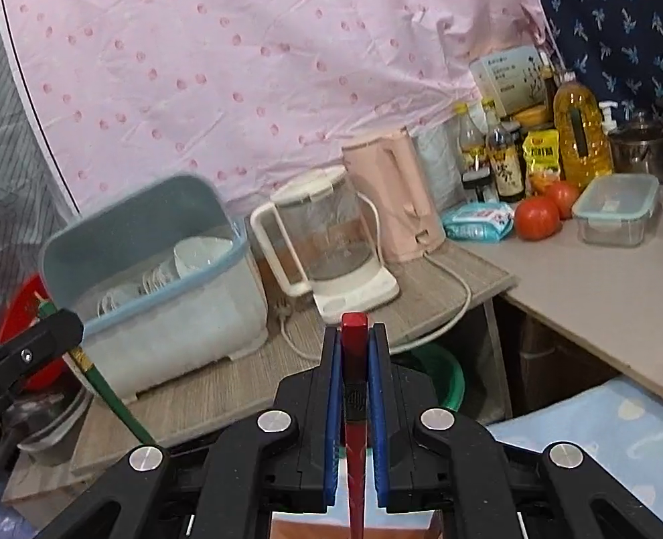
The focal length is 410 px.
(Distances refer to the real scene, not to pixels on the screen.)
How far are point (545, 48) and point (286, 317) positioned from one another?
1002mm

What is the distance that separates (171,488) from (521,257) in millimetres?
728

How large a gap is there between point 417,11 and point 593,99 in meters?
0.47

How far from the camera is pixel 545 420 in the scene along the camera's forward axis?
0.42m

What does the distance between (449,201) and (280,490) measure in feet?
3.12

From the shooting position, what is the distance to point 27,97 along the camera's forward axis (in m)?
0.65

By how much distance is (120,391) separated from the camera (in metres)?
0.65

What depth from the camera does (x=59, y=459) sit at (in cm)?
67.2

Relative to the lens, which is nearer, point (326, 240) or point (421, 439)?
point (421, 439)

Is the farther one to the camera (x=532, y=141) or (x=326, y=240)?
(x=532, y=141)

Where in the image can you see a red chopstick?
(355,457)

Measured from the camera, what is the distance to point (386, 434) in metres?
0.08

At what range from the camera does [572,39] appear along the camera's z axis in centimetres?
85.0

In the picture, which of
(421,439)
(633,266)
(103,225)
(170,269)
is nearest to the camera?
(421,439)

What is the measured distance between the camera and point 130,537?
0.05 metres

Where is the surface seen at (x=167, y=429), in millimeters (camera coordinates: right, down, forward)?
(-255, 249, 574)

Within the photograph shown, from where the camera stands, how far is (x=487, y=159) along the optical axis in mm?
910

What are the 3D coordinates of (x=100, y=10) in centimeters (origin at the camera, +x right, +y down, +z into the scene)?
(-49.1, -51.8, 63.5)
